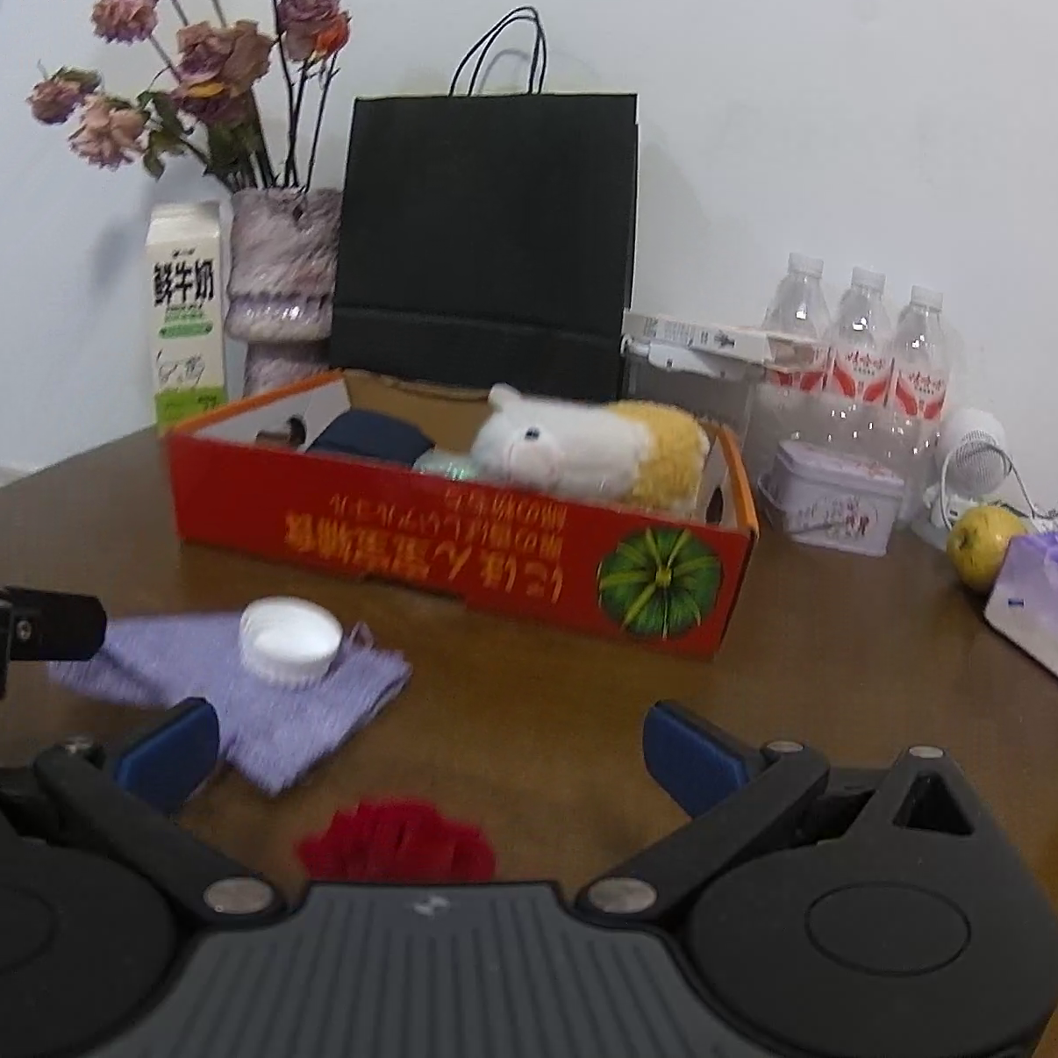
[INFO] farther object (the white cap | the dark blue case): The dark blue case
[INFO] the white cap width, estimated: 4.2 cm
[INFO] farther item, the red cardboard box vs the tin: The tin
[INFO] closest to lens, the yellow-green fruit or the purple knitted cloth: The purple knitted cloth
